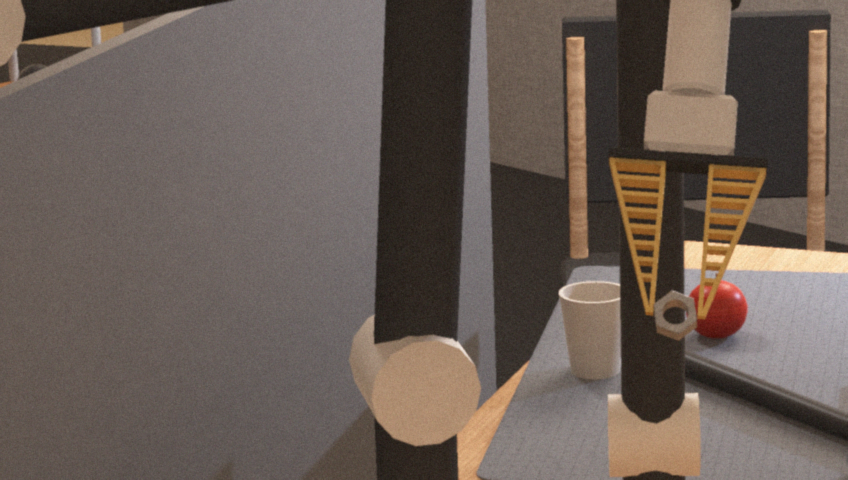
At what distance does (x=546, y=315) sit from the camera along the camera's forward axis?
5361mm

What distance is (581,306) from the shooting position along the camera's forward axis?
257.5 cm

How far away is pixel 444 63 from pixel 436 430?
30.7 cm

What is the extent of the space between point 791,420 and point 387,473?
1.570ft

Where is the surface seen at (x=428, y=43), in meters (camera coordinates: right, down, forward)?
(0.004, -0.157, 2.074)

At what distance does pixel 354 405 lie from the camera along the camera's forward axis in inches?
110.09

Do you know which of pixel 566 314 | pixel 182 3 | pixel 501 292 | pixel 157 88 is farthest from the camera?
pixel 501 292

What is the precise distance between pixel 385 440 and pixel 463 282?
913 mm

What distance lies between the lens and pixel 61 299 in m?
2.183

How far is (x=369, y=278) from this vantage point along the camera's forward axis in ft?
9.215

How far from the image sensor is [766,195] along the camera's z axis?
163.63 inches

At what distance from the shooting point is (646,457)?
85.47 inches

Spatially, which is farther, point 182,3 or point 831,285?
point 831,285

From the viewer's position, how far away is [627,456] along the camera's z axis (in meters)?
2.171

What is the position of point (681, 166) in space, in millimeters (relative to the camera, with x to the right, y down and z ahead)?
(168, -48, 1698)

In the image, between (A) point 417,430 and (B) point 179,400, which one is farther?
(B) point 179,400

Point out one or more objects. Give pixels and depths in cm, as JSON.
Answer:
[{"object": "cup", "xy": [592, 328], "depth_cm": 258.2}]

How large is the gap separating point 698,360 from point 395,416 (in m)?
0.527
